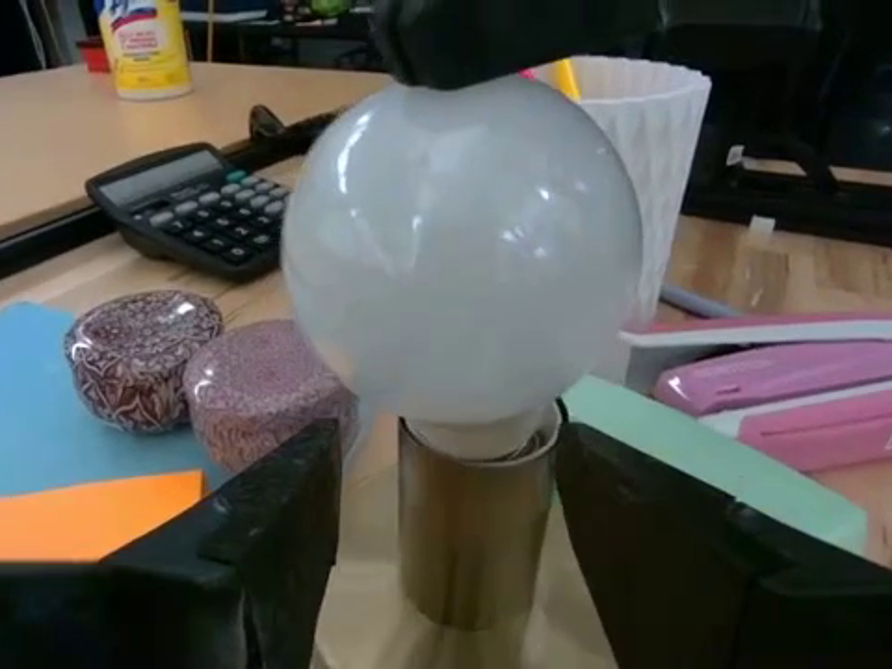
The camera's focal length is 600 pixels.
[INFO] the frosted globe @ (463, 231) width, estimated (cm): 5.1
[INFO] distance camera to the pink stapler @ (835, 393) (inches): 8.5
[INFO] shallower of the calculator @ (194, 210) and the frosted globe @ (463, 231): frosted globe
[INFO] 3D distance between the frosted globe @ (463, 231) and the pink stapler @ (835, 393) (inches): 8.4
